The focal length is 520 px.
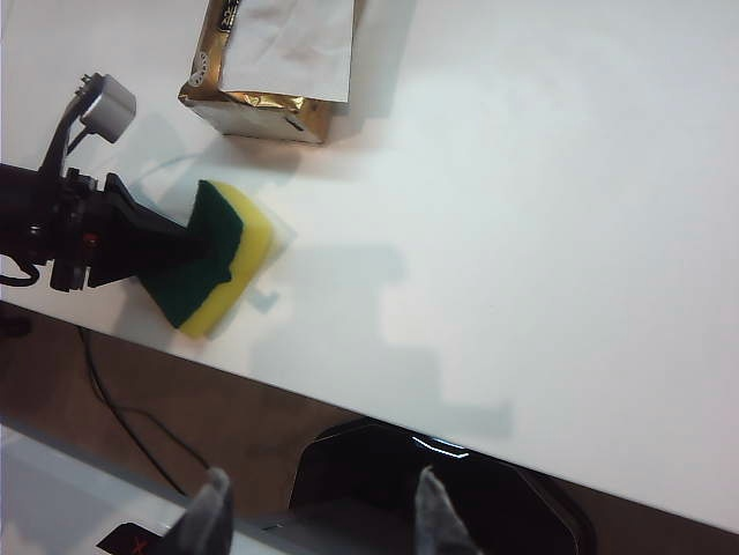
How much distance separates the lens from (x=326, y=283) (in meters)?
0.364

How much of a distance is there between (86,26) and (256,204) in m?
0.306

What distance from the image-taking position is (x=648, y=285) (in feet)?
0.935

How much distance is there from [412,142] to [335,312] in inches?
5.00

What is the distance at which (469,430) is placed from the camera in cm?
30.8

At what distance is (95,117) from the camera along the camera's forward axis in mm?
315

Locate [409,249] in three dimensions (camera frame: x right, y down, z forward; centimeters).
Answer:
(2.2, -1.8, 34.4)

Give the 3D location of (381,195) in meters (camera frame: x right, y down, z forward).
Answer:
(0.004, -0.055, 0.359)

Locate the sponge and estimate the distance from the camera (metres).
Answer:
[221,266], 0.375 metres

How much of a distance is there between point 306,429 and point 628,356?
1111mm

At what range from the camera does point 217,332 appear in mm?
394

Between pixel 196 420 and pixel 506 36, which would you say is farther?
pixel 196 420

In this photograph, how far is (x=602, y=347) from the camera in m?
0.288

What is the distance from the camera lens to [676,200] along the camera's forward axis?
0.287 m

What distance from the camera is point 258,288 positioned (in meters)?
0.387

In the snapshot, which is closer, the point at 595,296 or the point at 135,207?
the point at 595,296

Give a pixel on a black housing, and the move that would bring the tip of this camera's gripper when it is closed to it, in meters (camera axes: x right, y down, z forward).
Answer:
(462, 498), offset (0.163, 0.361, 0.846)

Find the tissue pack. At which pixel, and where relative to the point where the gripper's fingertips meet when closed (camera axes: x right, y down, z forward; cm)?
(271, 69), offset (-6.0, -17.2, 25.1)

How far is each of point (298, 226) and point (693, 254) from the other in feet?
0.815

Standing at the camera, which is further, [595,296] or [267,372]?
[267,372]
